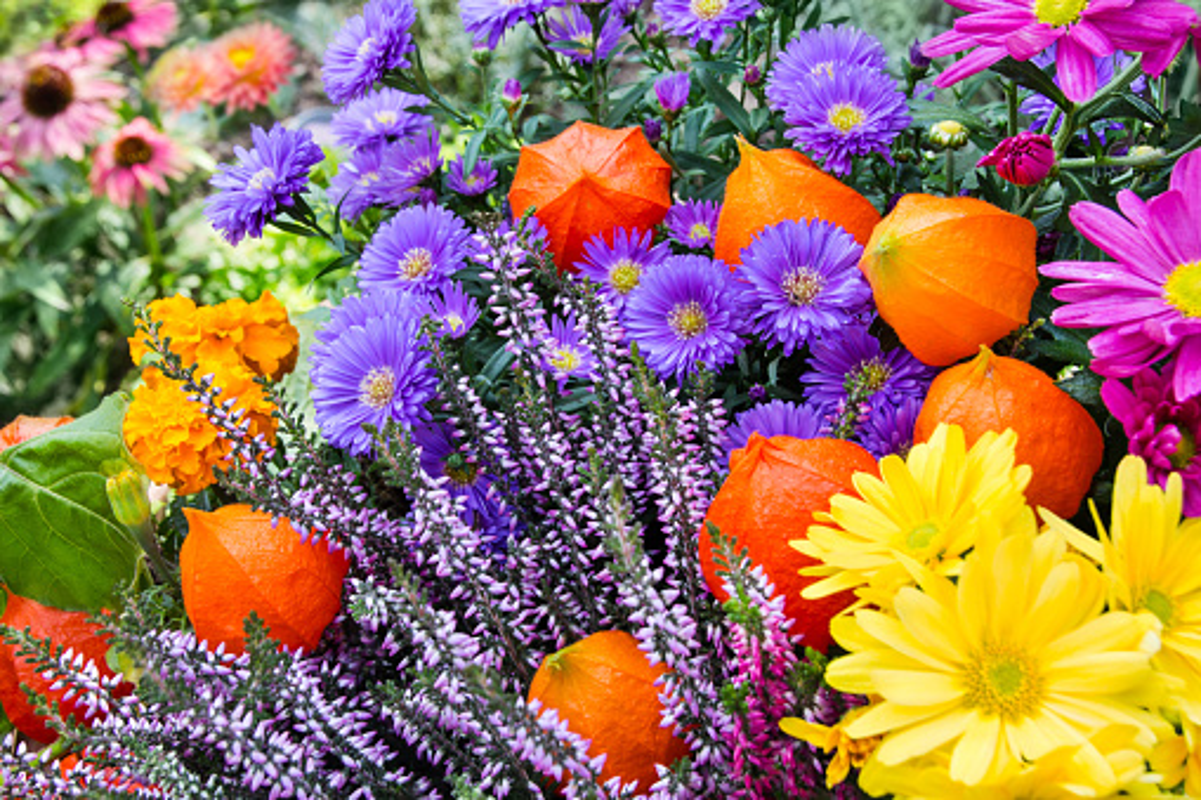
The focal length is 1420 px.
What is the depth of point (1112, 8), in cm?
38.0
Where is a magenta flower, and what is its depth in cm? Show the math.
Position in the image: (1022, 159)
Edge pixels: (978, 166), (1053, 154)
Size in pixels = √((1053 − 978)² + (166 − 154)²) = 76 px
Actual size ≈ 2.1 cm
Depth = focal length × actual size / size in pixels = 1420 × 2.1 / 76 = 39.2 cm
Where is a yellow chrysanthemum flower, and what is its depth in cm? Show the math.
Position in the image: (996, 661)
Edge pixels: (831, 685), (1152, 640)
Size in pixels = √((1152 − 831)² + (685 − 640)²) = 324 px
Actual size ≈ 7.2 cm
Depth = focal length × actual size / size in pixels = 1420 × 7.2 / 324 = 31.6 cm
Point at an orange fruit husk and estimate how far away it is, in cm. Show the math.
Position in the image: (784, 517)
Edge pixels: (789, 437), (791, 633)
Size in pixels = √((791 − 789)² + (633 − 437)²) = 196 px
Actual size ≈ 5.1 cm
Depth = focal length × actual size / size in pixels = 1420 × 5.1 / 196 = 36.9 cm
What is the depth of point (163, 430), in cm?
44.8
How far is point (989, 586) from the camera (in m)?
0.320
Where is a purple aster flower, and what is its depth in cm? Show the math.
Position in the image: (371, 374)
Edge pixels: (338, 447), (409, 298)
Size in pixels = √((409 − 338)² + (447 − 298)²) = 165 px
Actual size ≈ 4.9 cm
Depth = focal length × actual size / size in pixels = 1420 × 4.9 / 165 = 42.2 cm
